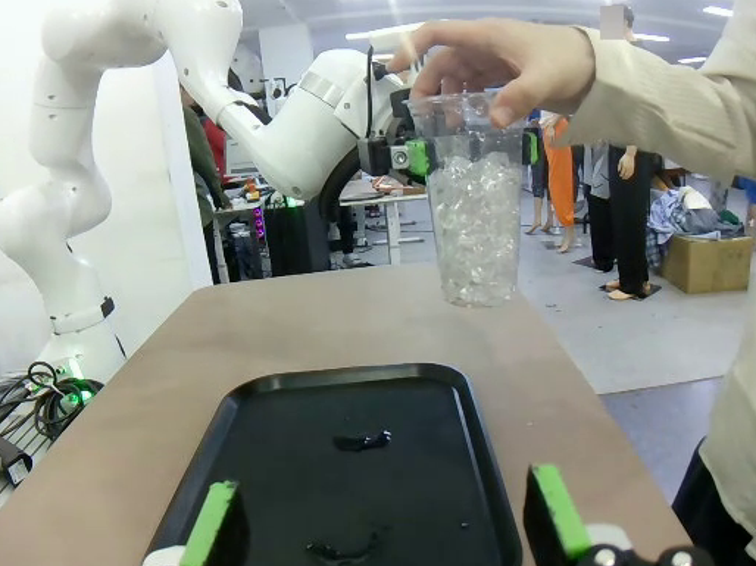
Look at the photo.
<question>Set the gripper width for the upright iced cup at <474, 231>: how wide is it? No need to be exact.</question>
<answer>Roughly 0.06m.</answer>
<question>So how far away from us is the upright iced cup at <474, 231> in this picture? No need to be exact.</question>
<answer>0.36m.</answer>
